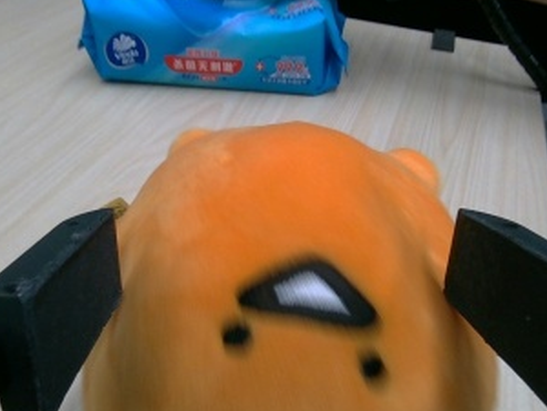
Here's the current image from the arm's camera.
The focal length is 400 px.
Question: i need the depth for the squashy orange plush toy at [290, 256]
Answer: 3.0 in

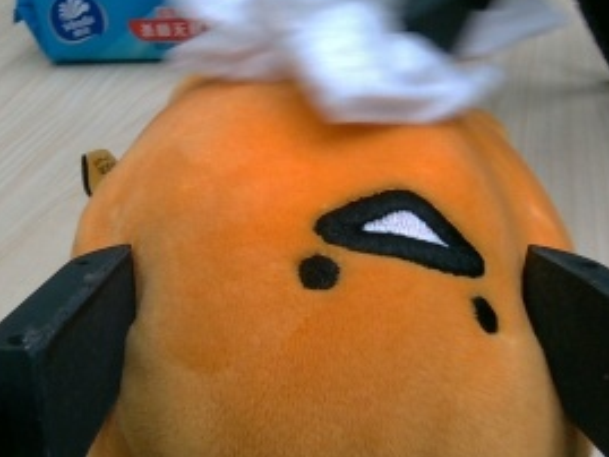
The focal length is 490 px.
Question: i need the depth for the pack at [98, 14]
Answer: 11.4 in

